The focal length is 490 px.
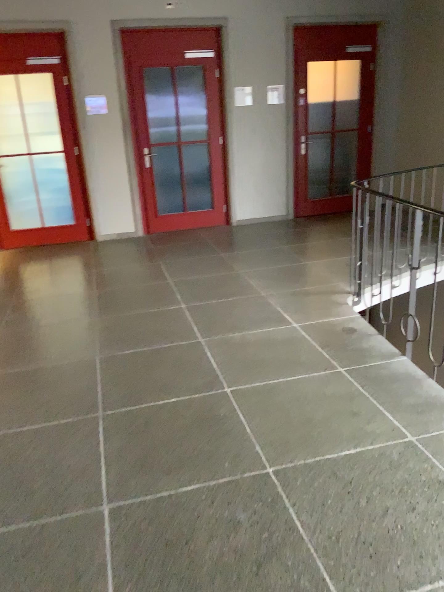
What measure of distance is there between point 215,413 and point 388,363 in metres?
1.12

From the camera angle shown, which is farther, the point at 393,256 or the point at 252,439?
the point at 393,256

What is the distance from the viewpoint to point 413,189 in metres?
4.12

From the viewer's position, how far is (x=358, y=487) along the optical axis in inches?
77.6

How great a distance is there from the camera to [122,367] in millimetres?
3012

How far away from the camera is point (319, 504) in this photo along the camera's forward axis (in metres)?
1.90

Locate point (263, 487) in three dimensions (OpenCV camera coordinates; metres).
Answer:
(0.17, 0.80, 2.00)

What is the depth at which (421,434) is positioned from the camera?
7.42 feet

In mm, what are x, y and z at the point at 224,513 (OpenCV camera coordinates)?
(13, 853, 1877)

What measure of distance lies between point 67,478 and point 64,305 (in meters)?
2.20

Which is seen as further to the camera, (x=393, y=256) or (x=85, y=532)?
(x=393, y=256)

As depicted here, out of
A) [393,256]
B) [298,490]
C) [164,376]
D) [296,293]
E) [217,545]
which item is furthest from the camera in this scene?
[393,256]

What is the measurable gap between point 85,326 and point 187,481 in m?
1.89

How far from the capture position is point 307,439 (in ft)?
7.46

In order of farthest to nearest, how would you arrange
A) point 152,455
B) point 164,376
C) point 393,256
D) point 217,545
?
point 393,256, point 164,376, point 152,455, point 217,545

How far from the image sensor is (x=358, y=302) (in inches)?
141

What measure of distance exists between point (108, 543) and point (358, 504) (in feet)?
3.09

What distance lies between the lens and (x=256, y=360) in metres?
3.02

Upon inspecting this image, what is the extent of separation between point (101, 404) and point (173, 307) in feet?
4.54

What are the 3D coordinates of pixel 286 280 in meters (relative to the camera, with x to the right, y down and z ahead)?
(0.59, -0.09, 4.40)

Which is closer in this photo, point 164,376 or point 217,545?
point 217,545

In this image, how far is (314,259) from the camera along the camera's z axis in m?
4.96

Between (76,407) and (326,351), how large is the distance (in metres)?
1.53
